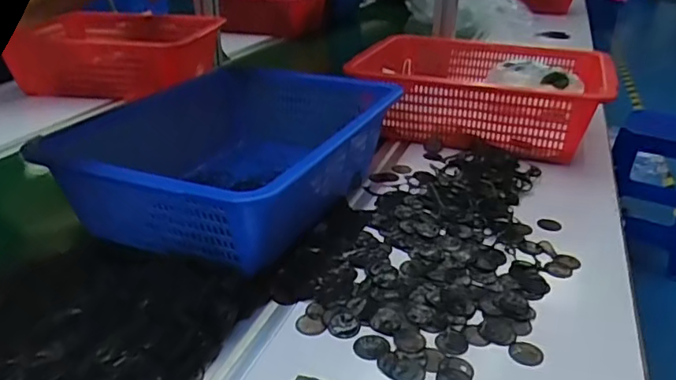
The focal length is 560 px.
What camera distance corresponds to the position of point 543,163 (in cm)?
80.8

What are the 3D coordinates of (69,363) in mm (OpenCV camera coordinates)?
(-211, 136, 441)

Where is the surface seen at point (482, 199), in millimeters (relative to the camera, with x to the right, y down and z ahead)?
(178, 11, 690)

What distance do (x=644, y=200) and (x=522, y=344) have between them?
184.7 cm

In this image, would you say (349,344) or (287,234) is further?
(287,234)

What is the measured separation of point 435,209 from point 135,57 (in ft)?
1.981

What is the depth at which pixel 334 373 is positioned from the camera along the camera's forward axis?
0.447 metres

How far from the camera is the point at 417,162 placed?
0.808 meters

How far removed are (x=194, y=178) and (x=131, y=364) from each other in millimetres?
367

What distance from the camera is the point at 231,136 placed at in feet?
2.685

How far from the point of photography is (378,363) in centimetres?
46.1

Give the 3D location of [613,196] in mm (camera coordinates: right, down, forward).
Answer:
(363, 9, 740)

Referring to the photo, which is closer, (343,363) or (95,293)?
(343,363)

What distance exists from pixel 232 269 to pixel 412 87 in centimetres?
40.1

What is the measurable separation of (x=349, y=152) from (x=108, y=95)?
1.802ft

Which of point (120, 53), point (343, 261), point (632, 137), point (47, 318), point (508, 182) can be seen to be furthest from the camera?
point (632, 137)

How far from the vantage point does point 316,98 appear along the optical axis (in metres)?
0.819

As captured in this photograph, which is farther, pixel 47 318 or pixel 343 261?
pixel 343 261

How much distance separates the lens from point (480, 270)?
58.0 cm

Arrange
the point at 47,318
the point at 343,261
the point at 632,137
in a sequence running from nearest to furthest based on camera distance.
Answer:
the point at 47,318 < the point at 343,261 < the point at 632,137

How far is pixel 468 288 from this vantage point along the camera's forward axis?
1.801 ft

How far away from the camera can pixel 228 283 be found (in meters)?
0.534

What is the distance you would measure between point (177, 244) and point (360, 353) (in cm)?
21.8
